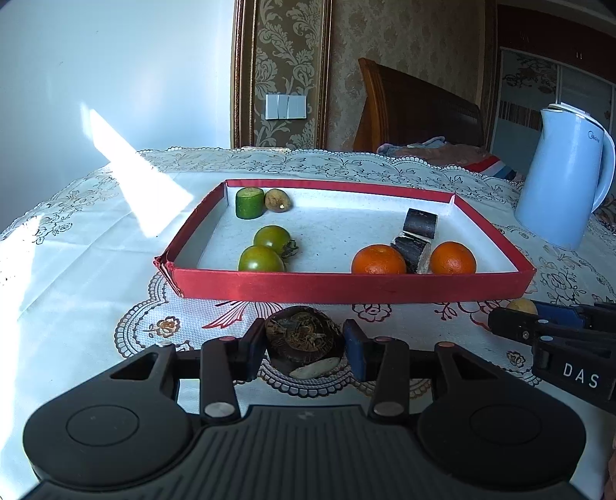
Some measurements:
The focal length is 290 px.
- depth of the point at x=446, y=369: 2.9 inches
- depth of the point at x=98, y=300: 7.5 inches
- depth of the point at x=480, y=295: 8.4 inches
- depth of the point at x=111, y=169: 20.3 inches
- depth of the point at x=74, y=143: 23.1 inches
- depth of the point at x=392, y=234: 12.1 inches
